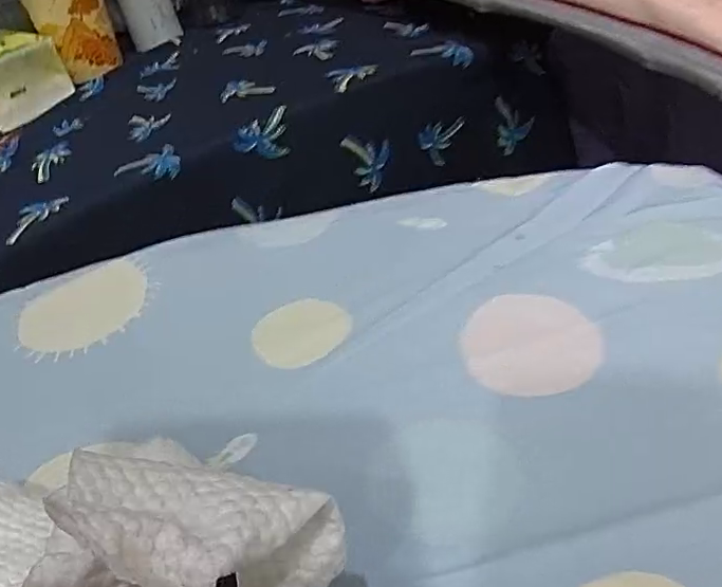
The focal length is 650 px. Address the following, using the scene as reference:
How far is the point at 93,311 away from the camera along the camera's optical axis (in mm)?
259

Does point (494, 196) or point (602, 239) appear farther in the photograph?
point (494, 196)

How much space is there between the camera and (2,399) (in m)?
0.23

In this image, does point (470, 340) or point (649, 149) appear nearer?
point (470, 340)

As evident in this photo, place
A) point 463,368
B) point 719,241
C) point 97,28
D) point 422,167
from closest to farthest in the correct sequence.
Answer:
point 463,368, point 719,241, point 422,167, point 97,28

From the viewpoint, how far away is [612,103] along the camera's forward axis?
1.873ft

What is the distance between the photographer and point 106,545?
104mm

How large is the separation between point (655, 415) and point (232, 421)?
5.23 inches

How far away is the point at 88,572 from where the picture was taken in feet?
0.36

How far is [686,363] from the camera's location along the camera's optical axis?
19.6cm

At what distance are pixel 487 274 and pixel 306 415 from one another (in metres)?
0.09

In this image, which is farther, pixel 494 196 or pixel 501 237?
pixel 494 196

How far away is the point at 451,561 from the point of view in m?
0.15

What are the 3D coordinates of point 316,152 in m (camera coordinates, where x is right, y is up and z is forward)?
(-0.030, 0.107, 0.491)

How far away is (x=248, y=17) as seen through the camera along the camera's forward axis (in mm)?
741

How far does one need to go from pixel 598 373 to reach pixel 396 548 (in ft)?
0.28

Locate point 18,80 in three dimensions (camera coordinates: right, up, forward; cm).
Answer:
(-33.0, 23.5, 58.3)

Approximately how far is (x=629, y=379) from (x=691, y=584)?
0.07 m

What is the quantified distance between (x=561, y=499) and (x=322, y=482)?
0.221ft

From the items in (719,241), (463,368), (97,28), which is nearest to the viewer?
(463,368)

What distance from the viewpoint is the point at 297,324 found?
9.17 inches

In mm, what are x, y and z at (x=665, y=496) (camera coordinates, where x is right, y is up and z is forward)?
(86, -49, 160)

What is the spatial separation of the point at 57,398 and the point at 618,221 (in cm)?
23.4
